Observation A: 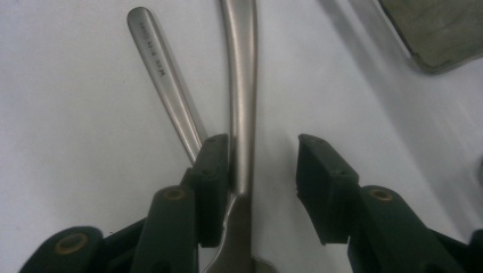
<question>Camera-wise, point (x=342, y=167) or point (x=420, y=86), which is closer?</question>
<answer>Point (x=342, y=167)</answer>
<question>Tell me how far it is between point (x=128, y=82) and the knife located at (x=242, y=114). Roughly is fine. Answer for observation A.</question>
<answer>2 in</answer>
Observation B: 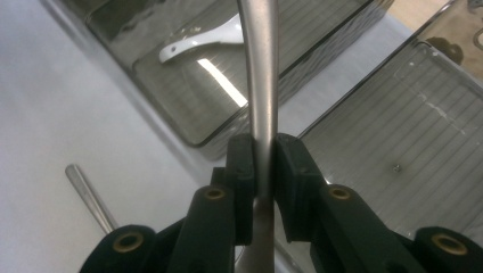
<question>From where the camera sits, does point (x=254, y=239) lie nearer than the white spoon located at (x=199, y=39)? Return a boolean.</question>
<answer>True</answer>
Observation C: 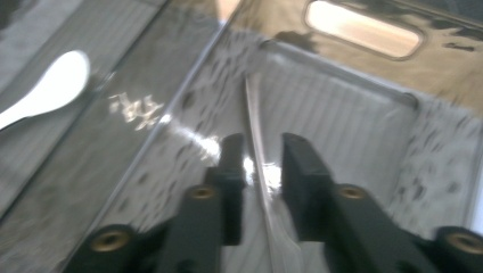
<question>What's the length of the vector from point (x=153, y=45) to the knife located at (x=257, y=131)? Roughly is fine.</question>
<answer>4 in</answer>
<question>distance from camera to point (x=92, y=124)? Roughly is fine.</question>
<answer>6 in</answer>
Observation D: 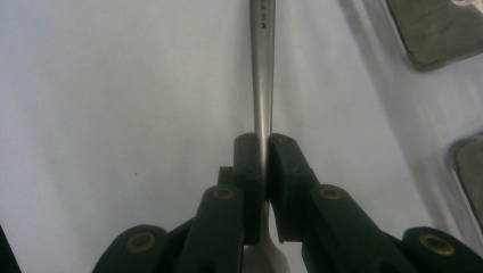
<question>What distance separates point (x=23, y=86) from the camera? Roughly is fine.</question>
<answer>5 in</answer>
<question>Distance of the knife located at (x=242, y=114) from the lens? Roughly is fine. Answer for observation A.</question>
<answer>5 in</answer>
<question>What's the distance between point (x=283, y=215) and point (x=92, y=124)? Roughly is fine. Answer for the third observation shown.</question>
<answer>6 in</answer>
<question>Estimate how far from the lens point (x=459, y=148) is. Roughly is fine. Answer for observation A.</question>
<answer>5 in</answer>
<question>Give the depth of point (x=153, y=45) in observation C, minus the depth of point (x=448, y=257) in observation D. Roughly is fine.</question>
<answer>5 in</answer>
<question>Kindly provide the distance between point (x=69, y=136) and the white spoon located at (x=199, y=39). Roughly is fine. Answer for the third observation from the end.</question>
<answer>7 in</answer>
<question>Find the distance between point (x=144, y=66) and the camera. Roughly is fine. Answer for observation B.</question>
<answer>11 in</answer>
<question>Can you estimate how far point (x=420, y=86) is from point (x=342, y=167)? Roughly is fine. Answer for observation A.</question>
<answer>3 in</answer>
